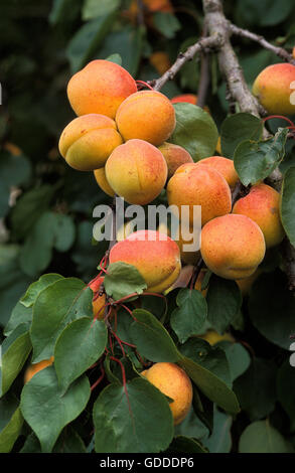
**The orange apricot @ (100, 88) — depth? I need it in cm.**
around 66.2 centimeters

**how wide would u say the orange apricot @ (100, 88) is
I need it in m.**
around 0.045 meters

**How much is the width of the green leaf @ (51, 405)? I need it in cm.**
around 5.0 centimeters

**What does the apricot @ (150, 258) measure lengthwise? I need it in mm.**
around 47 millimeters

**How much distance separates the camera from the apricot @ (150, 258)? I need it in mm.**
around 608 millimeters

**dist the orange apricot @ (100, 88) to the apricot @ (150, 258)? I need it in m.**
around 0.145 meters

